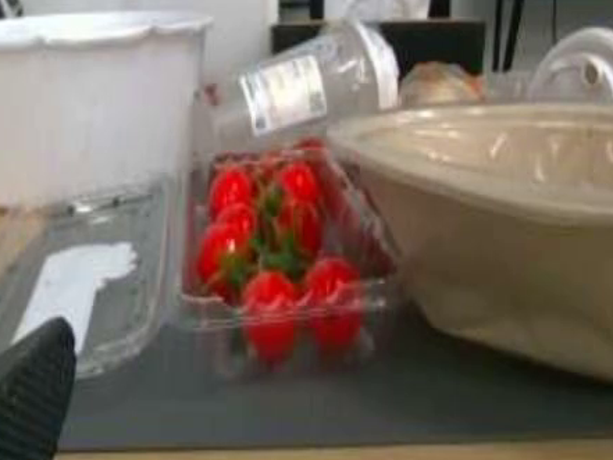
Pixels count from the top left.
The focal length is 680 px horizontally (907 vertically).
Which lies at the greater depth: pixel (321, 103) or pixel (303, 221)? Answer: pixel (321, 103)
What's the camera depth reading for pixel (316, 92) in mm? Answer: 491
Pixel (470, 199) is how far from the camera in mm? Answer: 225
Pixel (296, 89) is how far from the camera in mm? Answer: 487
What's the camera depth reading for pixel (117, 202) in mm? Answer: 437
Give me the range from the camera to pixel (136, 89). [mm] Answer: 450
